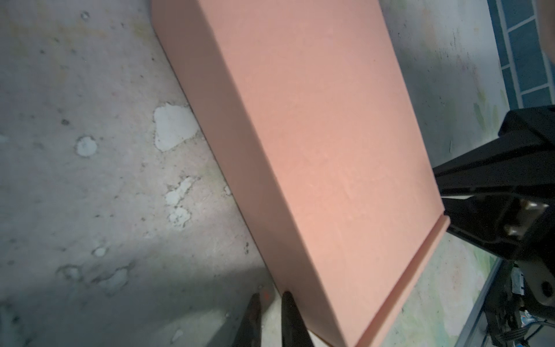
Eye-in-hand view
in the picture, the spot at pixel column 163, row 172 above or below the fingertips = above
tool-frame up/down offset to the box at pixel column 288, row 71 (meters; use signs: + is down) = -0.092
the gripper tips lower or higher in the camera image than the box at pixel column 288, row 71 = lower
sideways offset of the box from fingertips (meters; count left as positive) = -0.008
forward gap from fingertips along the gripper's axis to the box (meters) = 0.022
